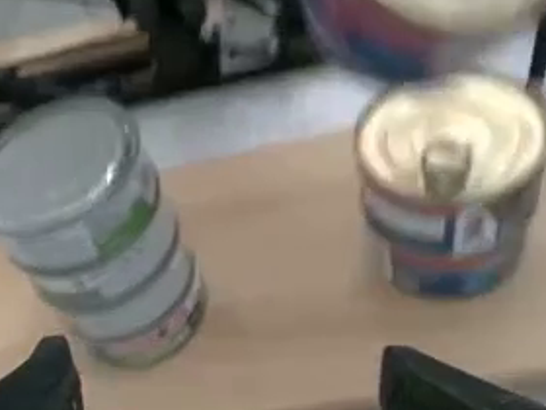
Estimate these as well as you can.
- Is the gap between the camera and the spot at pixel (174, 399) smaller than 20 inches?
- yep
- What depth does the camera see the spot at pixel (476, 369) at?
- 314 millimeters
